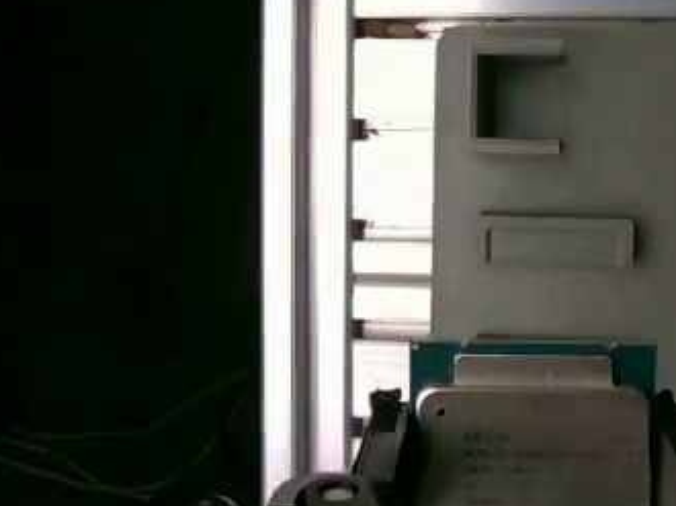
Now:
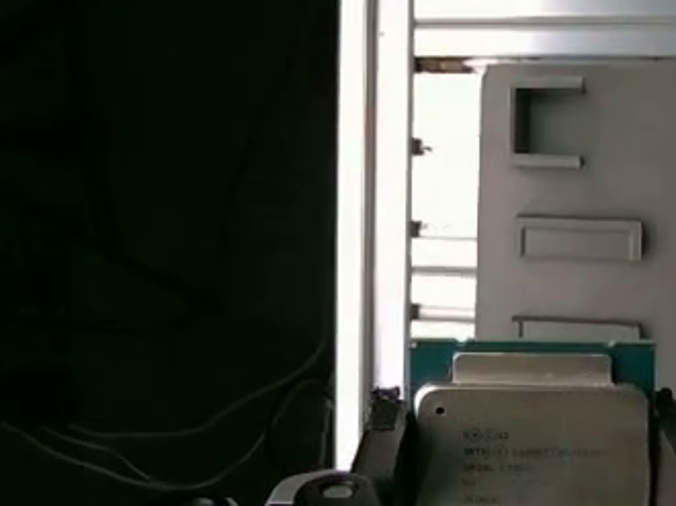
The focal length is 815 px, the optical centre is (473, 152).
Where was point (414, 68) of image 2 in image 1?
[355, 32]
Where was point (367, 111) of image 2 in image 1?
[298, 86]
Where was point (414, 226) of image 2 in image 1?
[357, 225]
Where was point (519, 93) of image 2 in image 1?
[482, 62]
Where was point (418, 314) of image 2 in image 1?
[363, 331]
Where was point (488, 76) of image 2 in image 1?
[445, 42]
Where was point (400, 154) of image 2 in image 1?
[338, 138]
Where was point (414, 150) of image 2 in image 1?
[356, 133]
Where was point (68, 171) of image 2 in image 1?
[3, 155]
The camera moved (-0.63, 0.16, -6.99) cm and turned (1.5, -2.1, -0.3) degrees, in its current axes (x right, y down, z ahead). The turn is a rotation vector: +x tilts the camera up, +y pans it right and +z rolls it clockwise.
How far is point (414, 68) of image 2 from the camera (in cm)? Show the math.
Match in image 1: (355, 32)
Lens distortion: small
Corrected for the turn = (355, 32) rotated by (-1.5, 2.1, 0.3) degrees = (386, 54)
Disparity in x = 386 - 414 = -28 px
Pixels from centre = 386 - 473 = -87 px
Depth = (focal length × move right - pixels from centre × move ahead) / disparity = (815 × (-0.63) - (-87) × (-6.99)) / (-28) = (-513.45 - 608.13) / (-28) = -1121.58 / (-28) = 40.1 cm
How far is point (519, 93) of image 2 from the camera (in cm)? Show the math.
Match in image 1: (482, 62)
Lens distortion: small
Corrected for the turn = (482, 62) rotated by (-1.5, 2.1, 0.3) degrees = (512, 84)
Disparity in y = 84 - 93 = -9 px, too small to triangulate
Depth by eye ≈ 35.2 cm
